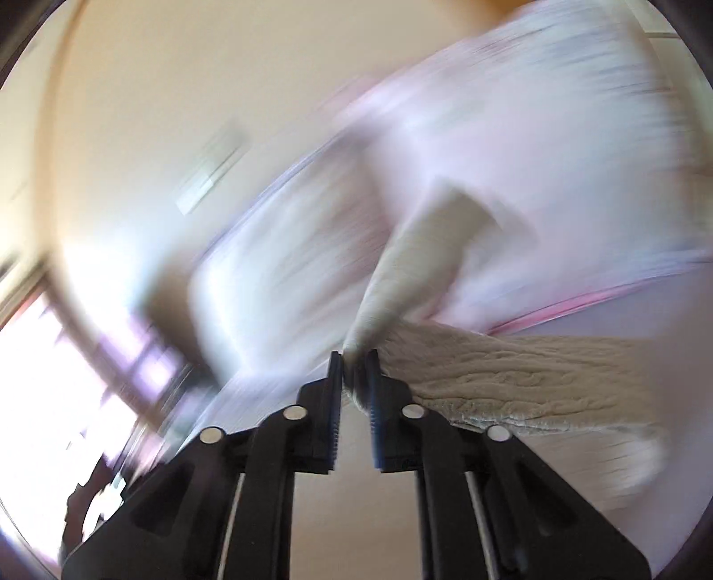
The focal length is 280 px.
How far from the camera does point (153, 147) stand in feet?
1.685

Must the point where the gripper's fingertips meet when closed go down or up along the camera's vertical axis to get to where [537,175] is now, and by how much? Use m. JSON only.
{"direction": "up", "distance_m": 0.149}

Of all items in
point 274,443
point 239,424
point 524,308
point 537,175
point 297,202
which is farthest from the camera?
point 239,424

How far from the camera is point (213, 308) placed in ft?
1.782

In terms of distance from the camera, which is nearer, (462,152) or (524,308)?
(462,152)

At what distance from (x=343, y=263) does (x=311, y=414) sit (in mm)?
302

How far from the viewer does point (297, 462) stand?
0.063m

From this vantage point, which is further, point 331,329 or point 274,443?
point 331,329

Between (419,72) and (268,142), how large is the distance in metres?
0.316

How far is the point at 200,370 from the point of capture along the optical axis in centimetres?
106.9

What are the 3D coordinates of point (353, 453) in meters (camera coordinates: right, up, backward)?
(-0.003, -0.192, -0.285)

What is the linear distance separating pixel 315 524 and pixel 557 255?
15.53 inches

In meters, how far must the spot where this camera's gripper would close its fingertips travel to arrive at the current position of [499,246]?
0.222

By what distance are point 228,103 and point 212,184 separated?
0.636 ft

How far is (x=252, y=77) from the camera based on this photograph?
0.376 metres

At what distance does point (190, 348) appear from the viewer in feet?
3.336

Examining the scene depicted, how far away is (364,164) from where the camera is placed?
340 millimetres

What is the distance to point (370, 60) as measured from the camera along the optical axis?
319mm

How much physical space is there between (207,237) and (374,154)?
1.661ft

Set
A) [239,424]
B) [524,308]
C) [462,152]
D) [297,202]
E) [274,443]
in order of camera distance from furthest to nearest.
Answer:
[239,424] > [297,202] > [524,308] > [462,152] > [274,443]

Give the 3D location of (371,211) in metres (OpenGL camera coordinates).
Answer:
(0.021, 0.103, -0.348)

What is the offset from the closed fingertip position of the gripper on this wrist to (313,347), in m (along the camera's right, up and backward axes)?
(-0.068, -0.053, -0.295)

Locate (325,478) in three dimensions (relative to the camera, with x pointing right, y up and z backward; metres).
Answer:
(-0.036, -0.224, -0.271)

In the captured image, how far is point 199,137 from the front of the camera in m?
0.474

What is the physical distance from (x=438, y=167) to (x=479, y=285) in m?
0.145

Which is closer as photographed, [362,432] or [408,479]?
[408,479]

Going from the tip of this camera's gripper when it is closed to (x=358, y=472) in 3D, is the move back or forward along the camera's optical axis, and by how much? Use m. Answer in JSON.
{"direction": "forward", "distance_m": 0.128}
